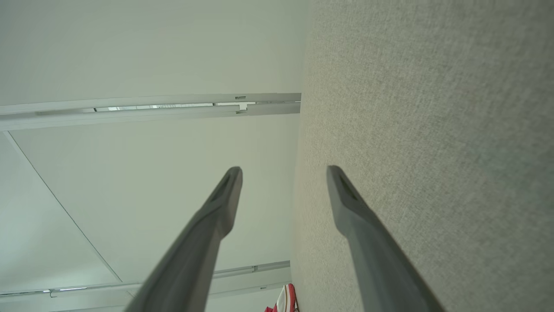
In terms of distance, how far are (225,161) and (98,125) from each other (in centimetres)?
40.0

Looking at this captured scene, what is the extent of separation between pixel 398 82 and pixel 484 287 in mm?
124

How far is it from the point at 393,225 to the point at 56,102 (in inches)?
33.99

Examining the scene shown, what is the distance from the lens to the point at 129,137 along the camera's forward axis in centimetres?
66.8

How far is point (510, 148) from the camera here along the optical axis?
8.5 centimetres

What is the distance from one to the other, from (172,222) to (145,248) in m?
0.222

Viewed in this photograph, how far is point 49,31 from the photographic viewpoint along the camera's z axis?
0.493 m

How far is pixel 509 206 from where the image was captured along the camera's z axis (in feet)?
0.287

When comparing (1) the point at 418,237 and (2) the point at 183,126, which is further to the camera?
(2) the point at 183,126

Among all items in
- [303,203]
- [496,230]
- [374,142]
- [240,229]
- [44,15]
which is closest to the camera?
[496,230]

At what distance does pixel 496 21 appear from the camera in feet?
0.279

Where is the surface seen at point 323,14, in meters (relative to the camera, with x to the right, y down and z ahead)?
(0.059, -0.174, 0.261)

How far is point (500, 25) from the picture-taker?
84 mm

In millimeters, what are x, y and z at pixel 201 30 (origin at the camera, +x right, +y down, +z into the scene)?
(-194, -322, 543)

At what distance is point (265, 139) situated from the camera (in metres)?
0.747

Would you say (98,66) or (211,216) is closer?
(211,216)

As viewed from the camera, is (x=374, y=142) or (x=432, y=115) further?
(x=374, y=142)

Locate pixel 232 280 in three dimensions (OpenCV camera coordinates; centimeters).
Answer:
(-24.5, 69.7, 117.9)

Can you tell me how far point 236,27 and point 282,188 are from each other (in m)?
0.595

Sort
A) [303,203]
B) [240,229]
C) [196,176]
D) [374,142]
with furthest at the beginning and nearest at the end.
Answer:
[240,229], [196,176], [303,203], [374,142]

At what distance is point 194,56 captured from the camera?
0.575 metres

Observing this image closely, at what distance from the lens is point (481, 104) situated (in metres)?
0.095

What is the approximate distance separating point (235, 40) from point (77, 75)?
44.3 cm
